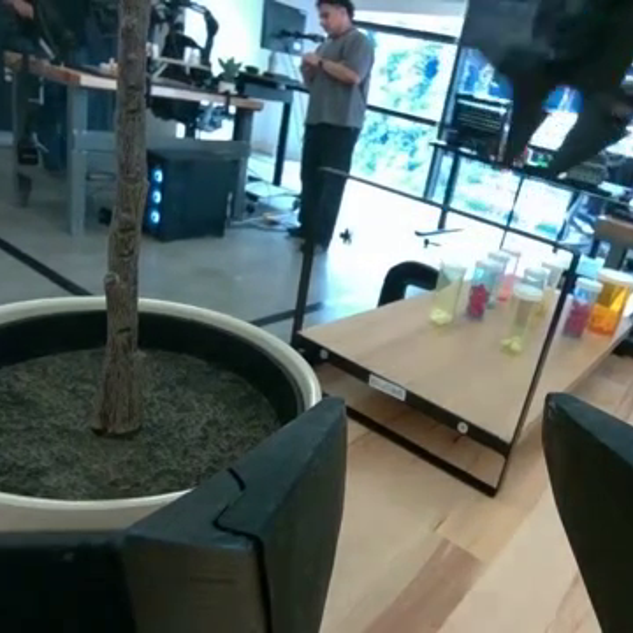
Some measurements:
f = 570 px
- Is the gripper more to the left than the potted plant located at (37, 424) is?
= No
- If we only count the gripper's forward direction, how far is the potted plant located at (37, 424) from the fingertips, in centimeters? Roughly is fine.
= 6
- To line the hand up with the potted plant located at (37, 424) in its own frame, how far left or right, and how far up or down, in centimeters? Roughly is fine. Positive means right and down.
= (-12, 4)
